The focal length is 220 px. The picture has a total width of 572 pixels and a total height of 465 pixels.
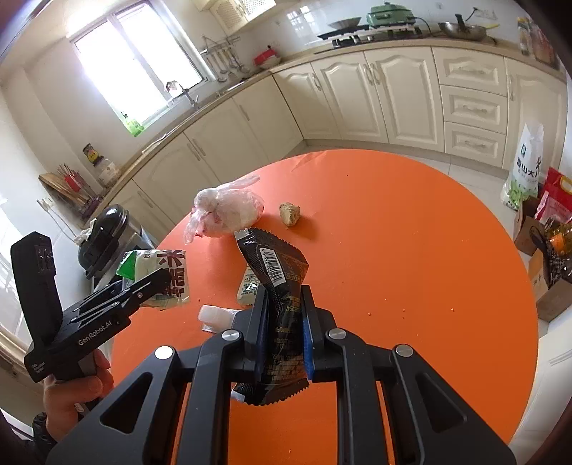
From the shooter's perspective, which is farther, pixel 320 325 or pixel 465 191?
pixel 465 191

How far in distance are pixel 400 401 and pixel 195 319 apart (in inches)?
9.52

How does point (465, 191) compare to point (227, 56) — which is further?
point (227, 56)

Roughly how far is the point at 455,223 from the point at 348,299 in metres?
0.131

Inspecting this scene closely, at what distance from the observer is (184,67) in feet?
4.977

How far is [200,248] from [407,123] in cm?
137.8

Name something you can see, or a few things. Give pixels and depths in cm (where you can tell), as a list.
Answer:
- small white sachet [215, 317]: 20.2 cm
- black snack wrapper [277, 268]

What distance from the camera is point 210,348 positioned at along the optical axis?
6.7 centimetres

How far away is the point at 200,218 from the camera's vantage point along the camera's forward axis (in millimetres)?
273

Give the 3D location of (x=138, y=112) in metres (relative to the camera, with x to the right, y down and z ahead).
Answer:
(-1.243, -1.070, 1.402)

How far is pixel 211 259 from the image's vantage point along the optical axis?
296mm

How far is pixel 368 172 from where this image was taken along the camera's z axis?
26.5 cm

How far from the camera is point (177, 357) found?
64 millimetres

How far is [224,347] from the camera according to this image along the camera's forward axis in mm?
68

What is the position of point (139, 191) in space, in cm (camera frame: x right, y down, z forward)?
(-86.2, -26.6, 112.6)

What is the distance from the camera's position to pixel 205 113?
124.2 centimetres

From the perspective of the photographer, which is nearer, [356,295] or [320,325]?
[320,325]

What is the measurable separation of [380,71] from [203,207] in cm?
128.8
